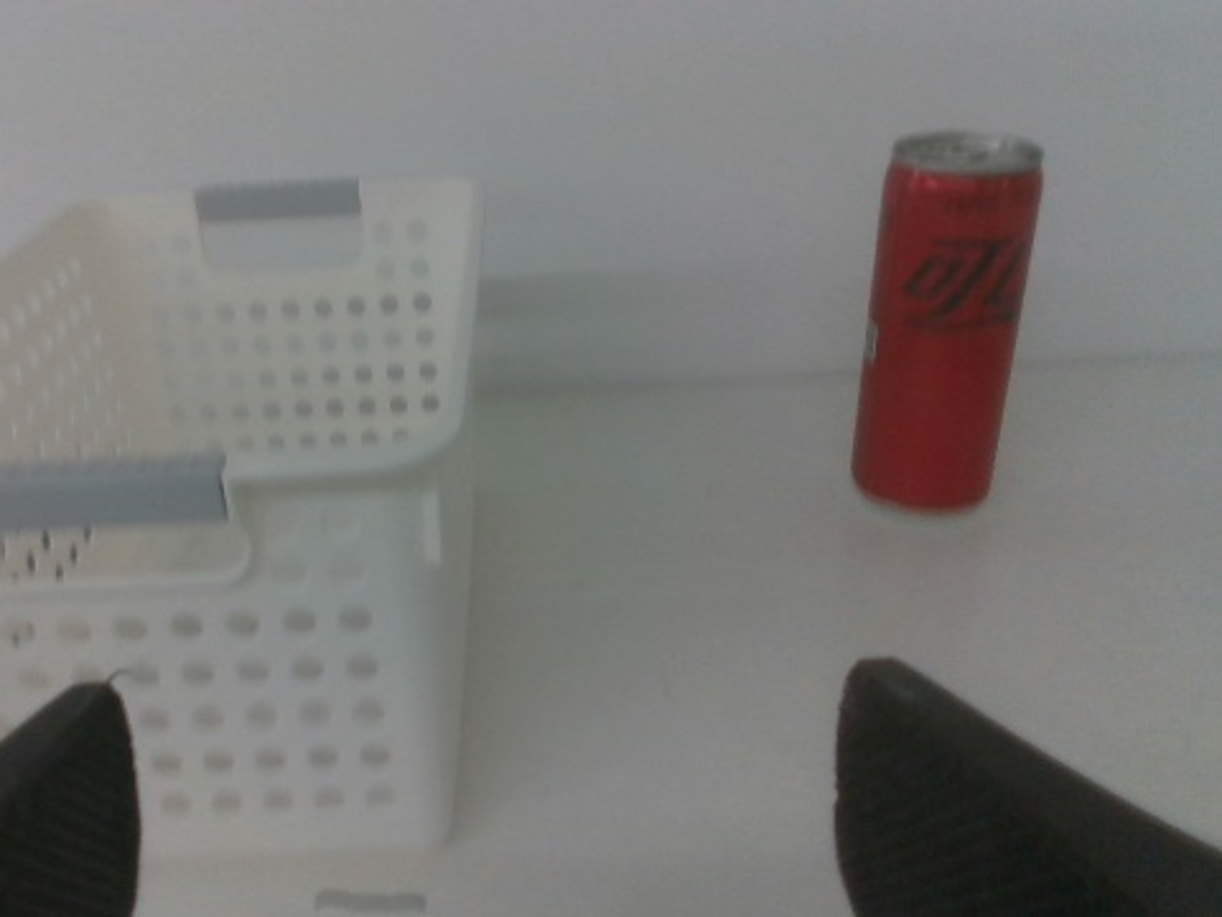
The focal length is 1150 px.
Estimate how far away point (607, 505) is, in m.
0.535
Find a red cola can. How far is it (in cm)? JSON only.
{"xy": [963, 177], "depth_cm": 41.3}
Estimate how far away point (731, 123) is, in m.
0.573
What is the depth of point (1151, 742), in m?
0.367
